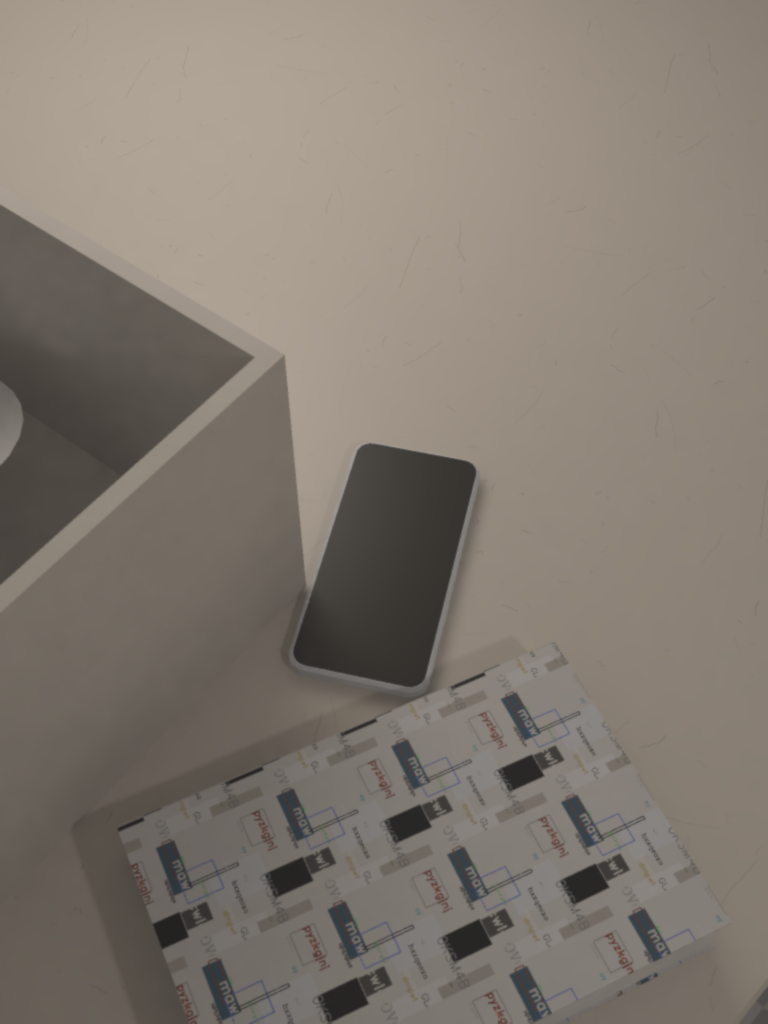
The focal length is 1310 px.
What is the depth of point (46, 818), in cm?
55.6
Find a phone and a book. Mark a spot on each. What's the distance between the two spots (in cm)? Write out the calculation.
Phone: pixel (386, 570), depth ≈ 65.3 cm
Book: pixel (427, 868), depth ≈ 53.9 cm
Difference across the image ≈ 11.9 cm
Depth difference = 65.3 − 53.9 = 11.4 cm
Straight-line distance = √(difference across the image² + depth difference²) = √(11.9² + 11.4²) = 16.5 cm
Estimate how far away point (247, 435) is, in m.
0.53
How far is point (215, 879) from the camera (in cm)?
53.7
